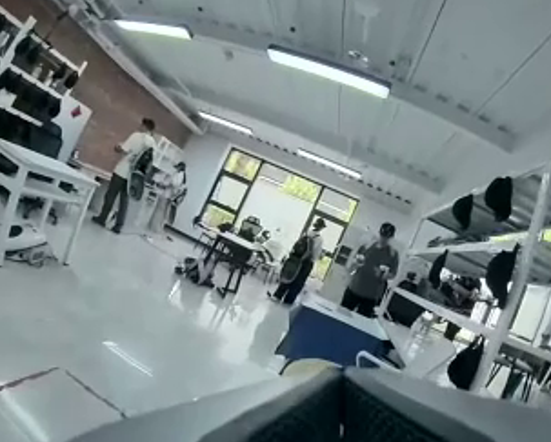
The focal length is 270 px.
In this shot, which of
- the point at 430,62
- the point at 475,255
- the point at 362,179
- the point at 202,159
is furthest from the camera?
the point at 202,159

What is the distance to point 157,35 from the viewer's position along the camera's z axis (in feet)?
11.404

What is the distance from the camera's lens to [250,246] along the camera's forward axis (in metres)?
3.575

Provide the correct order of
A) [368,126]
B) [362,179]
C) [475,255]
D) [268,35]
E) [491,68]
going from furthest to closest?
[362,179], [368,126], [268,35], [491,68], [475,255]

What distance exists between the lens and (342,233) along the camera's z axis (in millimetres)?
4247

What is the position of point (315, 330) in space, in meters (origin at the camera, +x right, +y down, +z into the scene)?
(0.253, 0.741, 1.759)

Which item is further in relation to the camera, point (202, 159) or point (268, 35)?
point (202, 159)

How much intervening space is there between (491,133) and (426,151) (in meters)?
1.192

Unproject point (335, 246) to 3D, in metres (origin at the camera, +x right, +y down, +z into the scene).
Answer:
(0.938, 0.404, 4.238)

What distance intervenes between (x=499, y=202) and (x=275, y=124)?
3.724 metres

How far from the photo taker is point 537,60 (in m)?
1.207

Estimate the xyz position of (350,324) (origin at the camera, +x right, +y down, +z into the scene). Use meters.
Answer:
(0.491, 0.712, 1.740)

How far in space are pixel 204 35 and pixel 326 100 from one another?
165.0cm

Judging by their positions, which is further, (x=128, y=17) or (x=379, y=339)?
(x=128, y=17)

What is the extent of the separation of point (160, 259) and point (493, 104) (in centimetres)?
428.4

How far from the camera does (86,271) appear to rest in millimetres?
2317

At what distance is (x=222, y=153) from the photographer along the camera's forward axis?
15.753 ft

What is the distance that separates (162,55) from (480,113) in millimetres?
4520

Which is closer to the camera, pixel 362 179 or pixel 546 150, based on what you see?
pixel 546 150

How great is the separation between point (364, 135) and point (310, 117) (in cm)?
87.2

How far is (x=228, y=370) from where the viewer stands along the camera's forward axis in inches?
71.56

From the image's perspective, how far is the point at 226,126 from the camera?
15.621 ft

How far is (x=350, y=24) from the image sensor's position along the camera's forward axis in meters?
1.986
